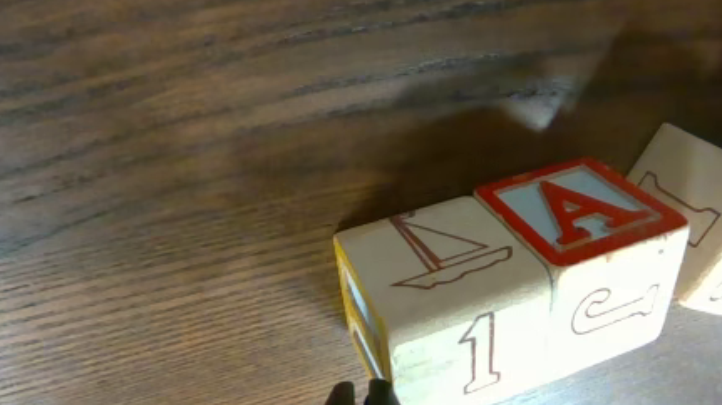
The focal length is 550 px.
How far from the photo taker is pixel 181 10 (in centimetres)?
8.1

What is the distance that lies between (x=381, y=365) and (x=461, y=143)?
0.151ft

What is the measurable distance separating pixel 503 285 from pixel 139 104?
0.066 meters

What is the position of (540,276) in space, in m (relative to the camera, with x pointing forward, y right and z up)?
(0.094, 0.031, -0.013)

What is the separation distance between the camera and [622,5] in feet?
0.345

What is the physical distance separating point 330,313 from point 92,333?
0.048 m

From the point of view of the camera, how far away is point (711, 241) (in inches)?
4.37

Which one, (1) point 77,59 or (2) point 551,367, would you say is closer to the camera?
(1) point 77,59

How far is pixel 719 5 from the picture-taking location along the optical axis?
4.44 inches

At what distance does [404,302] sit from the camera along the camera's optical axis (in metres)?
0.093

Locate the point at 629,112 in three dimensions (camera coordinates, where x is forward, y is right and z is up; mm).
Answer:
(119, 59, 20)

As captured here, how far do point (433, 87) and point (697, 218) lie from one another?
0.064 meters

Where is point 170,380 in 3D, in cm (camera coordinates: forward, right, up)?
(11.5, -4.1, -3.8)

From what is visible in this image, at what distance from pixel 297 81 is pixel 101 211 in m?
0.040

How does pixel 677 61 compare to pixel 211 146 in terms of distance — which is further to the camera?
pixel 677 61

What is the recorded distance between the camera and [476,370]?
98 mm

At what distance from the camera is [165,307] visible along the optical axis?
0.347 ft

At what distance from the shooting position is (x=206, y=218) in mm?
99

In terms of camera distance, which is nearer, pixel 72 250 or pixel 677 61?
pixel 72 250

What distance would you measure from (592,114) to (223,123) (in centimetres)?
7.7

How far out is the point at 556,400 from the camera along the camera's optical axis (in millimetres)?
169
